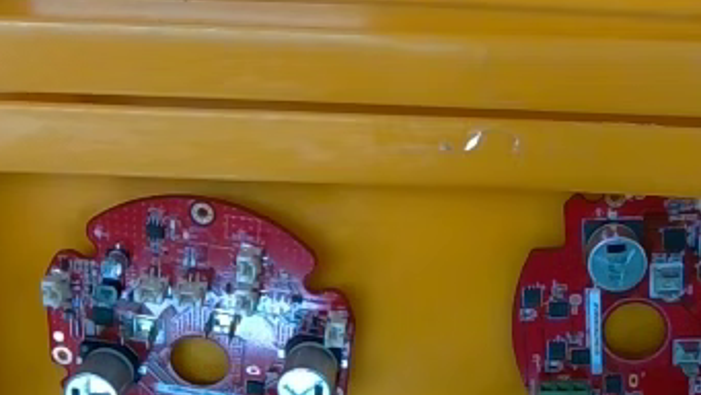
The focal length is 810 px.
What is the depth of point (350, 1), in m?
0.220
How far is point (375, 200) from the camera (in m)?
0.238
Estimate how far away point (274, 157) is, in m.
0.170
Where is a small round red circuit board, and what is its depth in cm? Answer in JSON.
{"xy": [120, 328], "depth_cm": 24.1}
